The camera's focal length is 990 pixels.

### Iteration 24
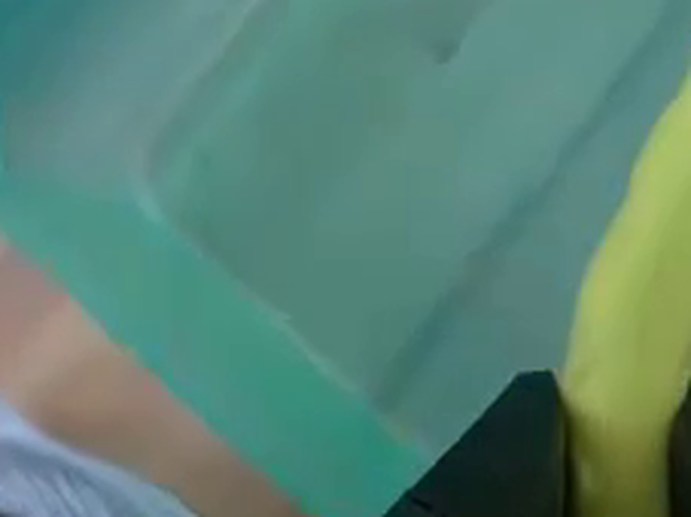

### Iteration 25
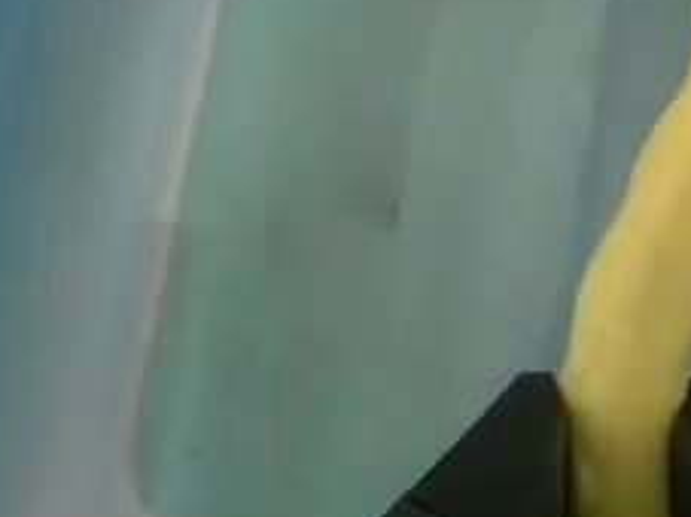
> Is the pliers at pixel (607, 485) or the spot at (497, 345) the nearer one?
pliers at pixel (607, 485)
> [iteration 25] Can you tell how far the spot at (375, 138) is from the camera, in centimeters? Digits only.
21.4
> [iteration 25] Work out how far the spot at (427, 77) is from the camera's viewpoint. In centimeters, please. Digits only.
21.0
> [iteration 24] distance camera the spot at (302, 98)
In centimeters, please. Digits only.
26.0
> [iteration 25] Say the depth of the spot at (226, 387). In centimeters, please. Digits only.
22.7
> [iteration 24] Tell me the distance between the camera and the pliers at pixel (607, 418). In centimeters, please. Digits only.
9.2
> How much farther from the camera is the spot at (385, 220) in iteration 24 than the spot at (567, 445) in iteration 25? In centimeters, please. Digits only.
15.6
